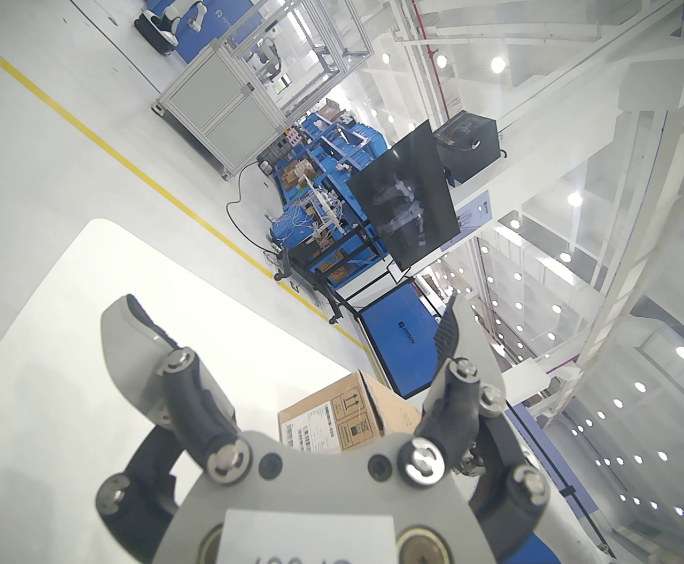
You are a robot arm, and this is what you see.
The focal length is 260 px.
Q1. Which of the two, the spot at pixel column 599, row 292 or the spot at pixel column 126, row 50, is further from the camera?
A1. the spot at pixel column 599, row 292

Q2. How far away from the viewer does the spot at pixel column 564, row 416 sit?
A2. around 5.79 m

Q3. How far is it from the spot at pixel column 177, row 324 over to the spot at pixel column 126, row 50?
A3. around 3.82 m

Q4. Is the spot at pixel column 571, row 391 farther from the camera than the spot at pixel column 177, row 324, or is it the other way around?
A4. the spot at pixel column 571, row 391

